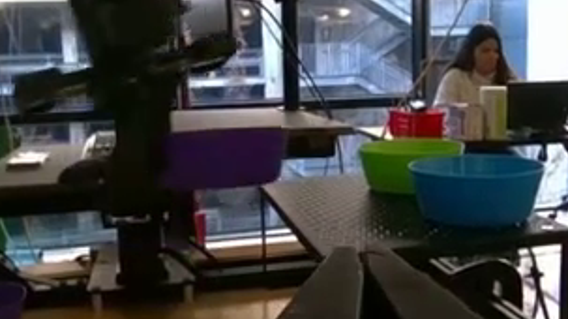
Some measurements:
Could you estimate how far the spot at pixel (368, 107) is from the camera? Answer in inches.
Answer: I'd say 145.3 inches.
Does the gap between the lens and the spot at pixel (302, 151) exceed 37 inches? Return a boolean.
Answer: true
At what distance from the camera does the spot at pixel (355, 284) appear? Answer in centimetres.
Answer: It's 8.6 centimetres away.
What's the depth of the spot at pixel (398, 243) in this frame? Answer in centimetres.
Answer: Its depth is about 47.2 centimetres.
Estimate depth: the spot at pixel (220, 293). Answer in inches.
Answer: Looks like 29.6 inches.
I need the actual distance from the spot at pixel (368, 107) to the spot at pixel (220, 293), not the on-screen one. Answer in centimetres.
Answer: It's about 303.4 centimetres.
